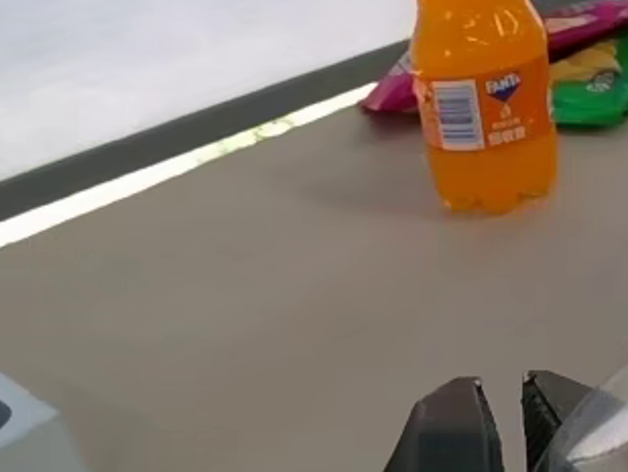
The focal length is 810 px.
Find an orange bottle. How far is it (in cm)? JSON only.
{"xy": [480, 60], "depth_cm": 35.8}
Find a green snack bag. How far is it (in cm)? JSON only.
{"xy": [602, 82], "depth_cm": 48.1}
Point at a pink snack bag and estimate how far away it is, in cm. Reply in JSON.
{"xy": [574, 25], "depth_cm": 52.7}
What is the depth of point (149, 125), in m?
0.679
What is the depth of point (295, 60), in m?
0.759
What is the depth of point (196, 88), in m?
0.699
